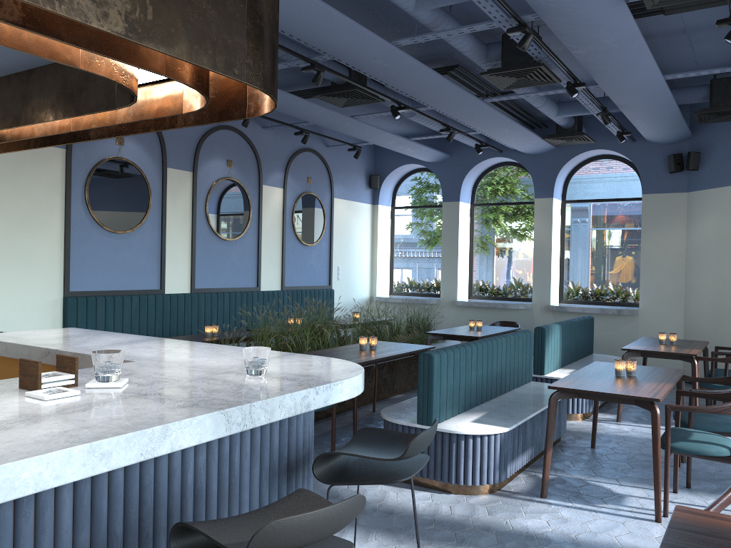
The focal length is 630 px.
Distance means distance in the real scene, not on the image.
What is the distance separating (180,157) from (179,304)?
5.96ft

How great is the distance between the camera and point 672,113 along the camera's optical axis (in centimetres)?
747

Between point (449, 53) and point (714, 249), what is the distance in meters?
4.52

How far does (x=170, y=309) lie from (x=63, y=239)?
156cm

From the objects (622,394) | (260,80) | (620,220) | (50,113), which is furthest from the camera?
(620,220)

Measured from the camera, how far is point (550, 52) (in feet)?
18.3

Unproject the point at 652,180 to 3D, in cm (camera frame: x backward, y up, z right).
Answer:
(-918, 135, 417)

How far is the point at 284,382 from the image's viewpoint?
230 cm

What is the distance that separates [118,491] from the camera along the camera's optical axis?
5.97 feet

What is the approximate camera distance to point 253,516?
1733 mm

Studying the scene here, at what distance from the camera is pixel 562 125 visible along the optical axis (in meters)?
8.87

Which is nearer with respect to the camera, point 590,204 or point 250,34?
point 250,34

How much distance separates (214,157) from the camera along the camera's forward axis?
8311mm

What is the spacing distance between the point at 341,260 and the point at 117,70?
8530 mm

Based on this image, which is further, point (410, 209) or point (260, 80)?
point (410, 209)

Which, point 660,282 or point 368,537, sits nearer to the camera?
point 368,537

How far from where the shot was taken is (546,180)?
1000 centimetres

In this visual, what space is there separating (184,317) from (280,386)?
5952mm

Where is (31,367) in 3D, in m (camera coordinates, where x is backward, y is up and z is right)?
(-2.06, -0.31, -1.09)

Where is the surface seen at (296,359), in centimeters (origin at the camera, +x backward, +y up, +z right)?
(-289, -39, -31)

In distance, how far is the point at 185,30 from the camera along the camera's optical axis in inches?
82.7

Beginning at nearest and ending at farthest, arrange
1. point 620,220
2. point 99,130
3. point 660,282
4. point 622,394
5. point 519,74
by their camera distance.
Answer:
point 99,130
point 622,394
point 519,74
point 660,282
point 620,220

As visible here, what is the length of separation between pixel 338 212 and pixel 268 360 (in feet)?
27.6
